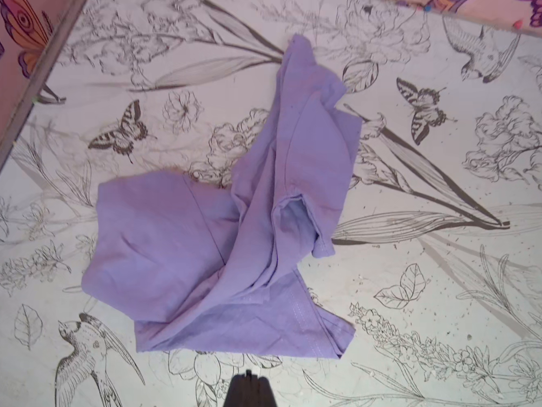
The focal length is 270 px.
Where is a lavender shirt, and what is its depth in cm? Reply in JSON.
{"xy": [200, 250], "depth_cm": 30.1}
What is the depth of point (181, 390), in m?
0.307
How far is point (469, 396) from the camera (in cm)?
30.2
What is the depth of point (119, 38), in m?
0.402
